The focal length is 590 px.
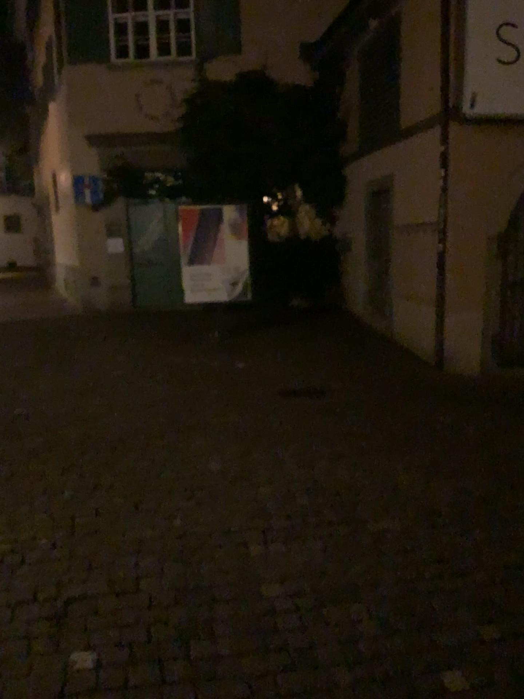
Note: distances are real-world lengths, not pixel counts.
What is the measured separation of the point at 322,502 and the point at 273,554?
2.16ft

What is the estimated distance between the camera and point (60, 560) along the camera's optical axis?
2.74 metres

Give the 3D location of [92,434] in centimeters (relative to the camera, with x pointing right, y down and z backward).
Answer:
(-128, 70, -450)

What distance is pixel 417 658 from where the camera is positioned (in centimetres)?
219

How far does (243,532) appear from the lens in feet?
10.1

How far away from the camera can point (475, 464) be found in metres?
4.07

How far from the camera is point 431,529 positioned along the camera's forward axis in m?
3.15

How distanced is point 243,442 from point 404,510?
56.4 inches

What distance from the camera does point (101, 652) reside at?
2148 millimetres

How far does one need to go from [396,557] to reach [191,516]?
1.10 metres

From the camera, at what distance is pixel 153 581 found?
2.60m

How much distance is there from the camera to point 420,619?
2414 mm

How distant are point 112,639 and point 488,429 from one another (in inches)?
141

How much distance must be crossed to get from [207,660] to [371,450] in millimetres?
2420

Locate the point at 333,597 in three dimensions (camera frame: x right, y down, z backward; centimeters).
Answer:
(31, 110, -254)

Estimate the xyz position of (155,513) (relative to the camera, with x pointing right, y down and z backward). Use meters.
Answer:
(-0.58, 0.94, -3.23)

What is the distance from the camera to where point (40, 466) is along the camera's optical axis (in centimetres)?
387
